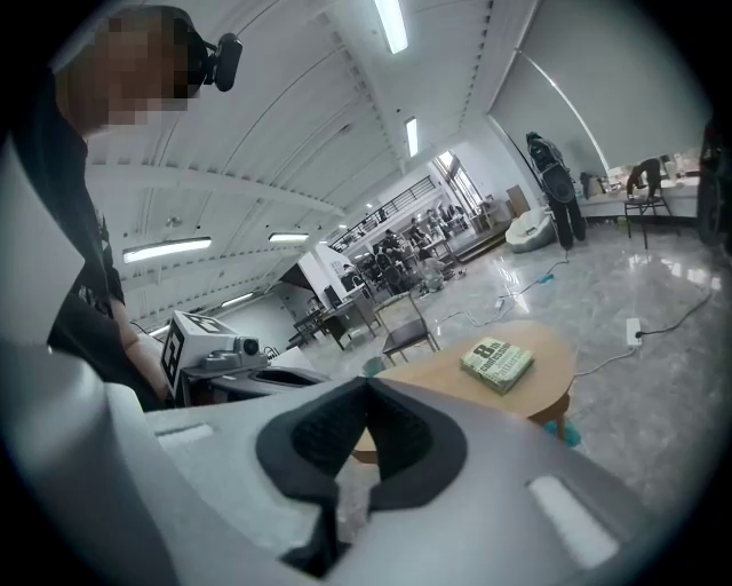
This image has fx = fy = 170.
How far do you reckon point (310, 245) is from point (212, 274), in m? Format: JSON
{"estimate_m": 2.466}
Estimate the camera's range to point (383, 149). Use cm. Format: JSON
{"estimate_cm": 268.5}
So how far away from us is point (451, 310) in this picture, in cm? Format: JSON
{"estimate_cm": 217.0}
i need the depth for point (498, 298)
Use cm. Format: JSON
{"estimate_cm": 169.0}
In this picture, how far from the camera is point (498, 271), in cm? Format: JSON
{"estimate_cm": 225.0}
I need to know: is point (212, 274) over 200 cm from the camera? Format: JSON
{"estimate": true}
